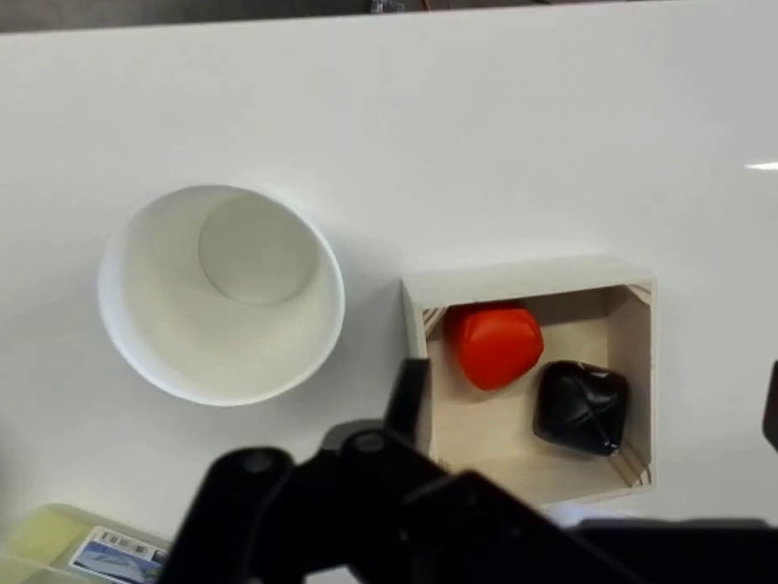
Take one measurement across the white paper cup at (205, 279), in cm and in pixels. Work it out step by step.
True size ≈ 8.6 cm
Edge pixels: (137, 214), (307, 377)
Apparent size = sqrt((307 - 137)^2 + (377 - 214)^2) = 236 px
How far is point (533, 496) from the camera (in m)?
0.37
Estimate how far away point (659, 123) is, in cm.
37.4
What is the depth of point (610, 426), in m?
0.36
